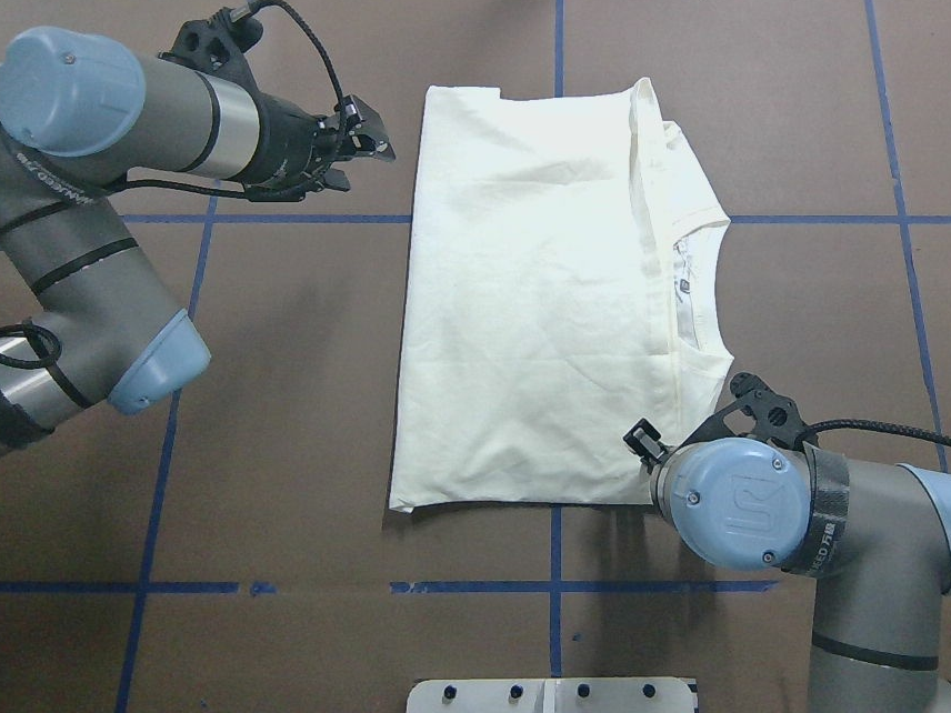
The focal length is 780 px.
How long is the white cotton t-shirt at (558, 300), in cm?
48.5
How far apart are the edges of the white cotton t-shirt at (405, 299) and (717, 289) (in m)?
0.344
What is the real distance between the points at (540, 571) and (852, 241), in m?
0.504
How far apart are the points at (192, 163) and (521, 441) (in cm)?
39.9
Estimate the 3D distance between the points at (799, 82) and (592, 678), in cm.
72.5
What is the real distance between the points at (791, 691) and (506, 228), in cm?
55.8
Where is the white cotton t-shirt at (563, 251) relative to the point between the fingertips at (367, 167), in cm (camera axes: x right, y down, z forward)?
19.3, 7.6, 10.3
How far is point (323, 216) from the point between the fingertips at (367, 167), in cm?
15.4
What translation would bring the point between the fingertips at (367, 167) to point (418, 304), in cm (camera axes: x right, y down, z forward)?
3.6, 13.6, 7.1
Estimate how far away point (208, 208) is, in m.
0.898
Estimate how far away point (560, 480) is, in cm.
78.1
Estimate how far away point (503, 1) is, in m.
1.014
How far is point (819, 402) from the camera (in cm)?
82.3
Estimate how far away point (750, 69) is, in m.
0.974
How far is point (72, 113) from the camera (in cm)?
45.8
